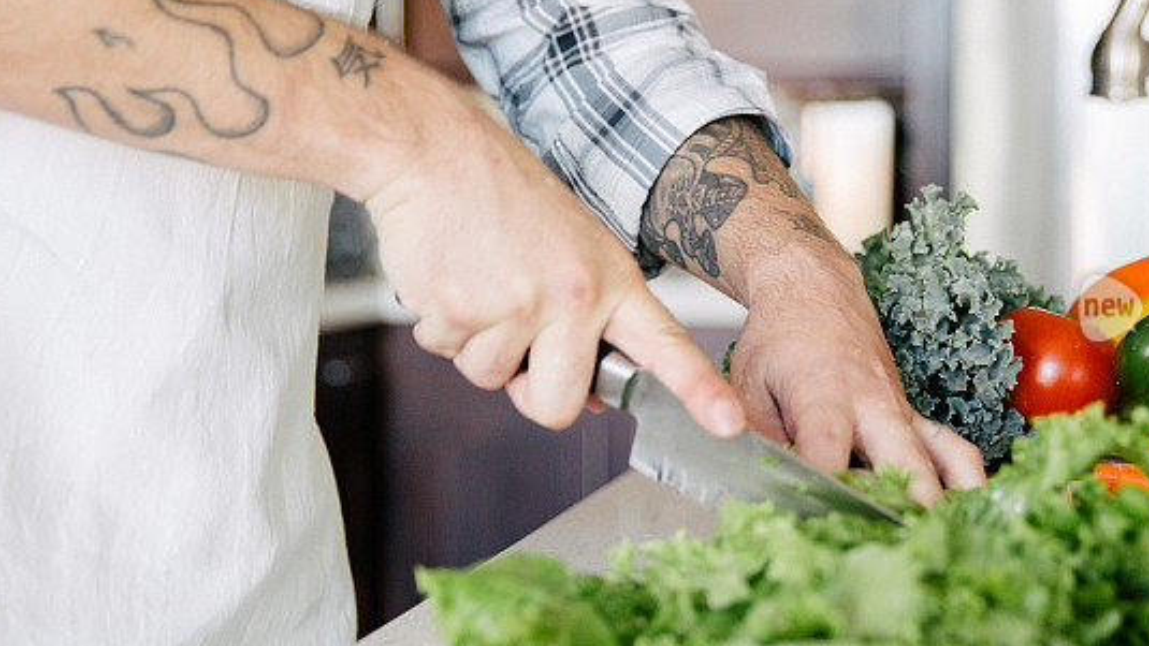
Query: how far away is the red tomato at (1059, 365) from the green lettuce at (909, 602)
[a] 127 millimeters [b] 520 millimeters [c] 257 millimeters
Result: [b] 520 millimeters
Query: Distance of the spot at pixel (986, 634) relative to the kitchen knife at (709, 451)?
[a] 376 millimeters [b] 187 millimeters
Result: [b] 187 millimeters
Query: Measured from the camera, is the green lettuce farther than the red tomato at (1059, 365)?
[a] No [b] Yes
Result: [a] No
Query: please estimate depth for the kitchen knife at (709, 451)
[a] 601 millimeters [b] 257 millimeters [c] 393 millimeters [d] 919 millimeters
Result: [d] 919 millimeters
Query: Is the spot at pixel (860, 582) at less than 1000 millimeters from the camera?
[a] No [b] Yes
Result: [b] Yes
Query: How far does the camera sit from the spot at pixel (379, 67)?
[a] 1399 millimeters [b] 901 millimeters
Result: [b] 901 millimeters
